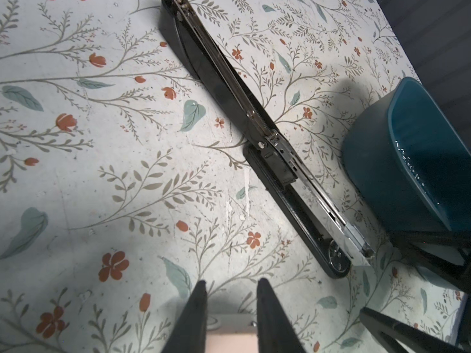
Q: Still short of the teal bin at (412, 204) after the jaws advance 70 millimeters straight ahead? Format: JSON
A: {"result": true}
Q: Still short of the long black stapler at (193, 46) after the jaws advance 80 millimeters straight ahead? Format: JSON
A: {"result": true}
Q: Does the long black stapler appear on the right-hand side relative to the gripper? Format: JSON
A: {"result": false}
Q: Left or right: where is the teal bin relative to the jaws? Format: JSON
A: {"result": "right"}
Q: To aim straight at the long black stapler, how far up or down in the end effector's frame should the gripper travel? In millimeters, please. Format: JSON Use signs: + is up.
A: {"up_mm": 92}
